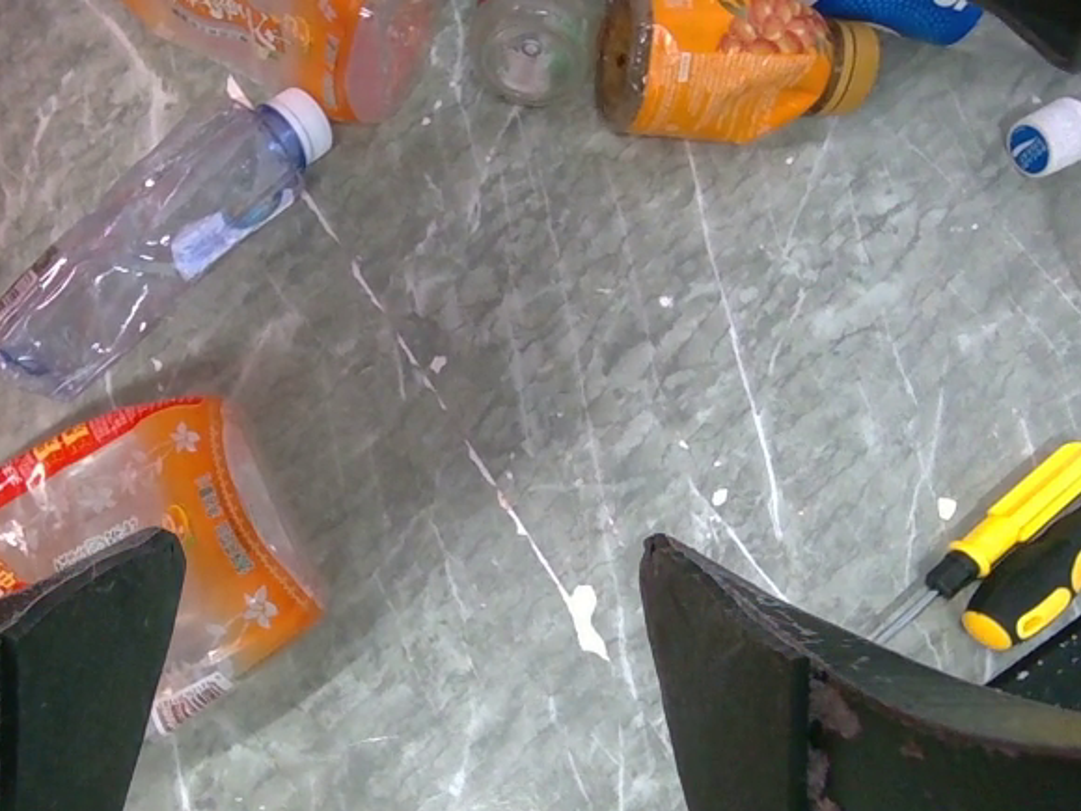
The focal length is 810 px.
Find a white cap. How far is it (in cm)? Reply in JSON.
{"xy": [1050, 140], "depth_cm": 36.9}
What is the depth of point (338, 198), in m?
0.382
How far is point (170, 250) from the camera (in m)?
0.333
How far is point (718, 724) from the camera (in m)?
0.107
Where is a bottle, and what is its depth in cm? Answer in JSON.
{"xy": [215, 181], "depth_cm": 33.8}
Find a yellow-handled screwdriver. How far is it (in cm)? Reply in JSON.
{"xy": [1027, 591], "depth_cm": 33.5}
